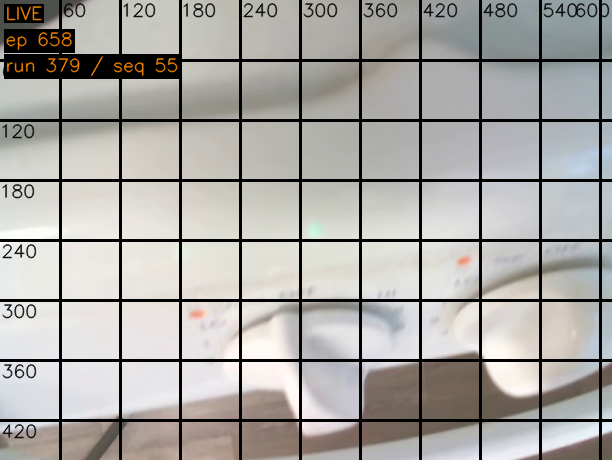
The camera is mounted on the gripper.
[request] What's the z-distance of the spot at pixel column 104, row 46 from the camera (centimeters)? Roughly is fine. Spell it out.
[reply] fourteen centimetres
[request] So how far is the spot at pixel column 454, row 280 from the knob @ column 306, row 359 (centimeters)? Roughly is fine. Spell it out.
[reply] five centimetres
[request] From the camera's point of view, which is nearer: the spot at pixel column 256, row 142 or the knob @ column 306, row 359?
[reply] the spot at pixel column 256, row 142
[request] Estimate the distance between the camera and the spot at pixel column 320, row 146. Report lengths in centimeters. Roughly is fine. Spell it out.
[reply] twelve centimetres
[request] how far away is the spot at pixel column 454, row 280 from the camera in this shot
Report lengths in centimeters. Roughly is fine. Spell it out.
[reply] sixteen centimetres
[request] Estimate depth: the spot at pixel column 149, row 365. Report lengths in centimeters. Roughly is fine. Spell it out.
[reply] eighteen centimetres
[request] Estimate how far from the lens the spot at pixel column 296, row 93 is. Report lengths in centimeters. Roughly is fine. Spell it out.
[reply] thirteen centimetres
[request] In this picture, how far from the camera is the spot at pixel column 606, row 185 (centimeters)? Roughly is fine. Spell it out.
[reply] thirteen centimetres
